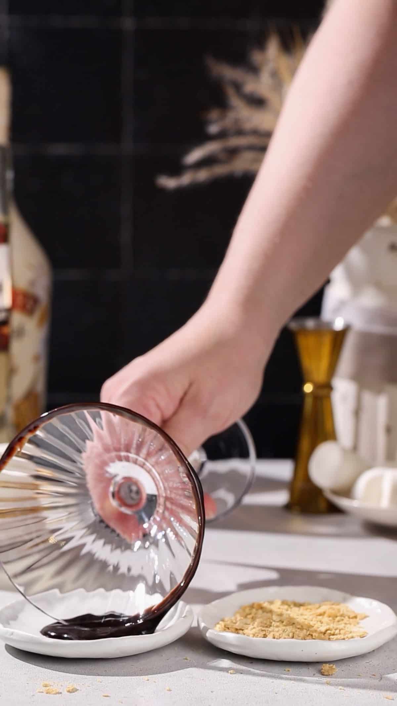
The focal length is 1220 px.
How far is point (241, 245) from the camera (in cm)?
59.2
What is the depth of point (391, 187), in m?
0.60
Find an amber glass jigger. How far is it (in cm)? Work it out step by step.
Pixel: (315, 404)
Edges: (307, 512), (321, 320)
Span in pixels = sqrt((321 - 307)**2 + (512 - 320)**2) = 193 px
True span ~ 11.3 cm
Distance from the camera = focal length * true span / span in pixels = 1220 * 11.3 / 193 = 71.4 cm
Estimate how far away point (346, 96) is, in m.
0.58
